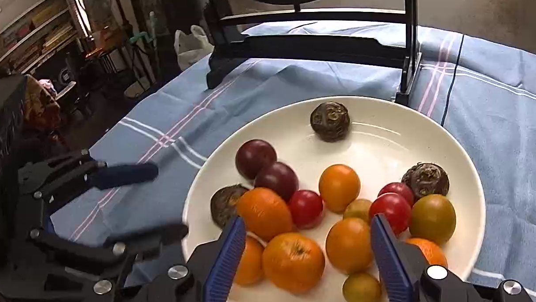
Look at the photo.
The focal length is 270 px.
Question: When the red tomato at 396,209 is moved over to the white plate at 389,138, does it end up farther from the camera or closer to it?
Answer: farther

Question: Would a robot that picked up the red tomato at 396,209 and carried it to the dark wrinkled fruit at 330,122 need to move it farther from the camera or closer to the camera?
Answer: farther

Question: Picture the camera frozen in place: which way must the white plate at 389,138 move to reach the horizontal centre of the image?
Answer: left

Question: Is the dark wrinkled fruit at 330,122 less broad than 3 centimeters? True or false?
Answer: false

